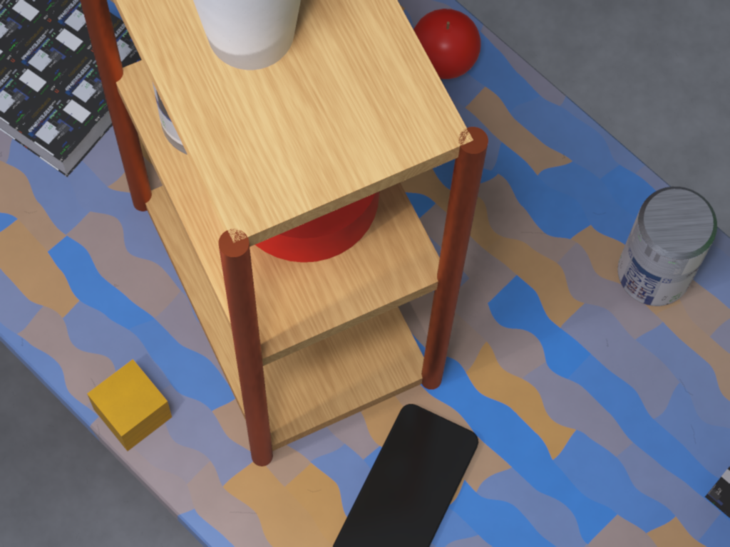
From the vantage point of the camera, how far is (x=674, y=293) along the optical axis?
157.4 centimetres

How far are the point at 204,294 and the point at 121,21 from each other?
0.27m

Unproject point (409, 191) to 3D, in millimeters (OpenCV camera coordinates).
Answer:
(40, -74, 1638)

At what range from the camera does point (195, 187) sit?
135.8 centimetres

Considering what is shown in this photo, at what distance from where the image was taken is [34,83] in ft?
5.36

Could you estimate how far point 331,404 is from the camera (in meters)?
1.55

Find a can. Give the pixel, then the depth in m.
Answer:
(666, 246), 1.492 m

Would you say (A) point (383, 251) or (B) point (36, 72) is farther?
(B) point (36, 72)

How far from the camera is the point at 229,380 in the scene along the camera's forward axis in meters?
1.55

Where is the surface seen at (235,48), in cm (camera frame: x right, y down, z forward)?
(-7.8, -13.6, 109.6)

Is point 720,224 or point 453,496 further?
point 720,224

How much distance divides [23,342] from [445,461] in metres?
0.38

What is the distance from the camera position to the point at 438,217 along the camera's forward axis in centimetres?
163.0

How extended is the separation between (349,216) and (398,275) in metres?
0.07

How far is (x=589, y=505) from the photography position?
60.56 inches

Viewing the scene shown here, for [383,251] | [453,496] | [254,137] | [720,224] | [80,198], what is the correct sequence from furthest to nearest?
[720,224] > [80,198] > [453,496] > [383,251] > [254,137]

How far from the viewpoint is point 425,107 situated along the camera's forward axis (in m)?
1.12

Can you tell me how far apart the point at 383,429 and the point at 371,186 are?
490 millimetres
